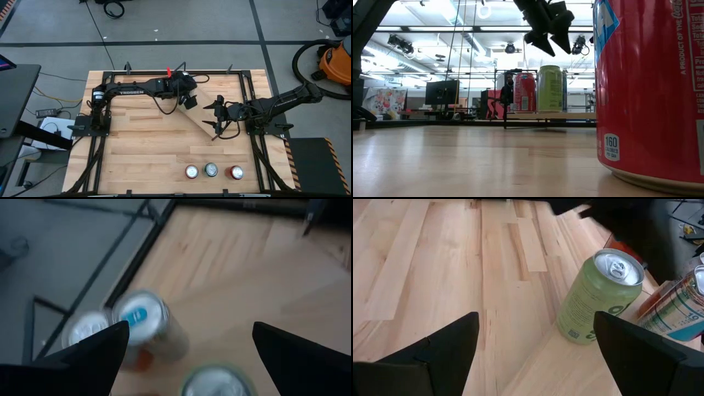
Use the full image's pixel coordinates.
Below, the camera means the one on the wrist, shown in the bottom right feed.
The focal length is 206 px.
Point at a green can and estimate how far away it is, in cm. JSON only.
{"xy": [600, 297], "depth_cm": 20.4}
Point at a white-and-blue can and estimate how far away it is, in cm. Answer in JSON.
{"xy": [692, 304], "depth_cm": 19.8}
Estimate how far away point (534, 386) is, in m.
0.238
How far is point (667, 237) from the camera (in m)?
0.132
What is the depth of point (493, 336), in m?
0.321
